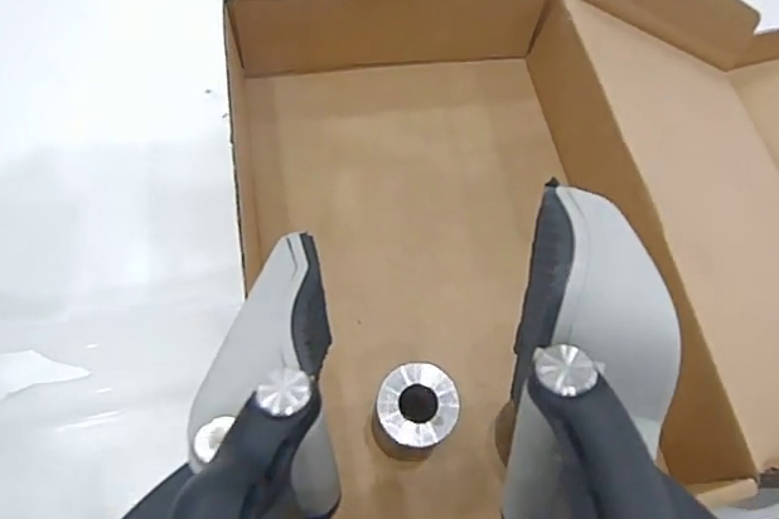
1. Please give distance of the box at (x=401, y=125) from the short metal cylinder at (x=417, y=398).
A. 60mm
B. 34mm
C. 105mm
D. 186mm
D. 186mm
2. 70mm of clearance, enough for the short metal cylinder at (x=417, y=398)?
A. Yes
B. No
A. Yes
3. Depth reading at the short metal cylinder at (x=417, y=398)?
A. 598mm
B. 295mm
B. 295mm
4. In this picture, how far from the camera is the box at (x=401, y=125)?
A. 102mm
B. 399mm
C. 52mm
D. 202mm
B. 399mm
